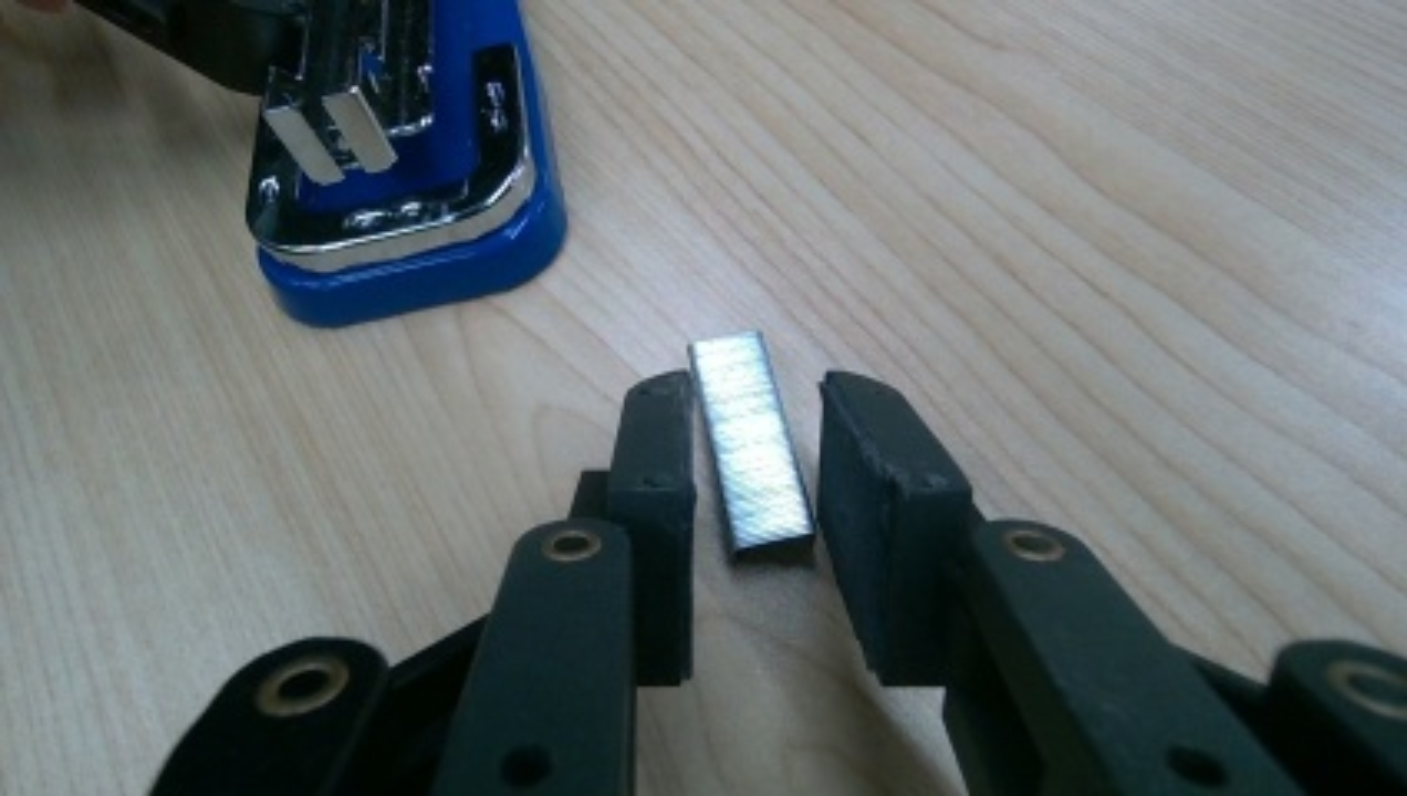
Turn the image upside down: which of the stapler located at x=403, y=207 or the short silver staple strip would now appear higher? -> the short silver staple strip
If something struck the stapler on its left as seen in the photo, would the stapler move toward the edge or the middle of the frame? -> the middle
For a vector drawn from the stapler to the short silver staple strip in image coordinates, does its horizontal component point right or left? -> right
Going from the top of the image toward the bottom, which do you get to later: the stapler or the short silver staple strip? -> the short silver staple strip
